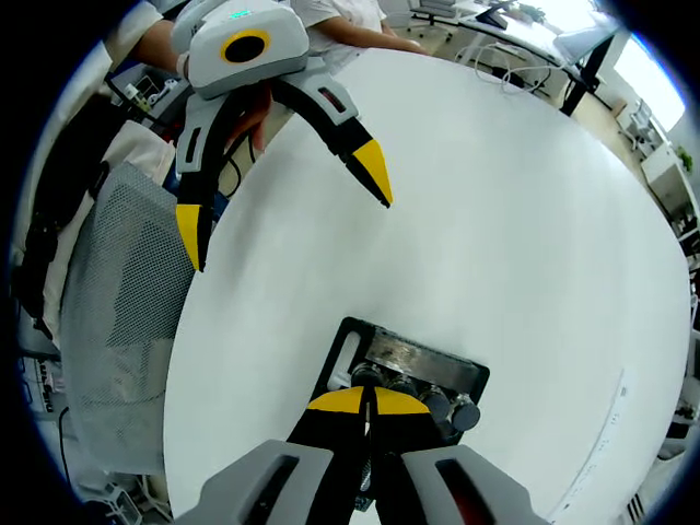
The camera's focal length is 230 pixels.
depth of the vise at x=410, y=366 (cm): 14.3
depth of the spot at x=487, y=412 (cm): 16.6
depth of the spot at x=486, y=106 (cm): 24.9
